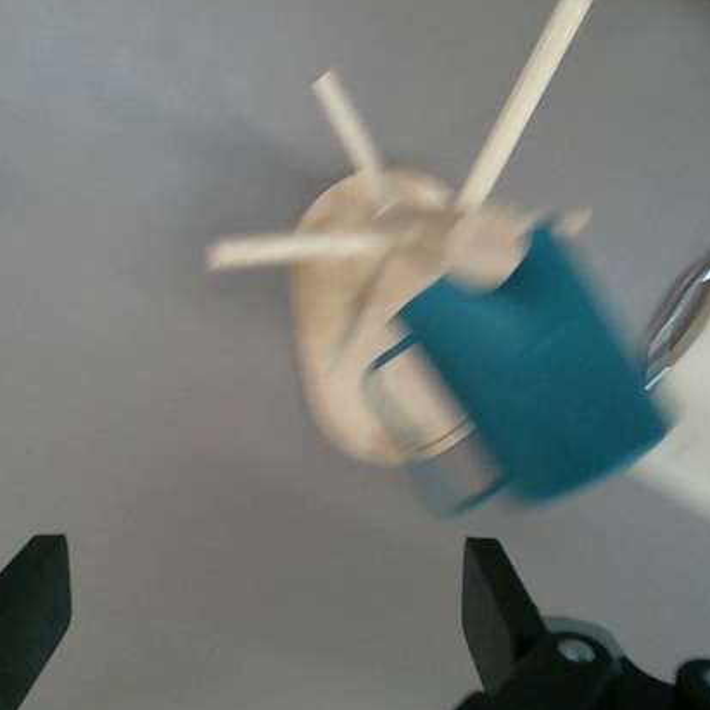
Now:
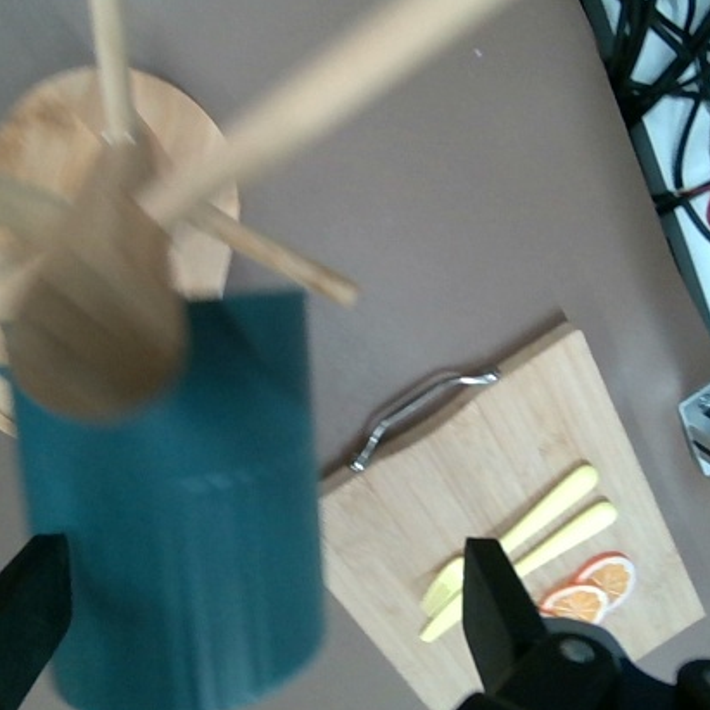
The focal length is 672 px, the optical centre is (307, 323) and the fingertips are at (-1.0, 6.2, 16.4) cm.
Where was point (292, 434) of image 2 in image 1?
[582, 302]
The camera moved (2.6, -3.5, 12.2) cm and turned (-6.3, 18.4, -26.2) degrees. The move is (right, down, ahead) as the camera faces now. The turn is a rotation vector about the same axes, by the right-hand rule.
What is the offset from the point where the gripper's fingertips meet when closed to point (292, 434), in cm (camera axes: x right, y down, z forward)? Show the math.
Same point in image 1: (582, 302)
Lens distortion: small
Corrected for the turn = (582, 302) rotated by (6.3, -18.4, 26.2) degrees = (358, 302)
Parallax in y = 302 - 434 = -132 px
Pixels from centre = 302 - 323 = -21 px
Depth = (focal length * move down - pixels from centre * move ahead) / parallax = (672 * (-3.5) - (-21) * 12.2) / (-132) = (-2352 - (-256.2)) / (-132) = -2095.8 / (-132) = 15.9 cm
Right of the camera = (x - centre x) * depth / focal length = (292 - 307) * 15.9 / 672 = -0.4 cm
Down from the camera = (y - centre y) * depth / focal length = (434 - 323) * 15.9 / 672 = 2.6 cm
From the fingertips = (right, down, depth) - fingertips = (-0.4, 2.6, 15.9) - (-1.0, 6.2, 16.4) = (0.6, -3.6, -0.5) cm
Would closing now pinch that exact spot? no
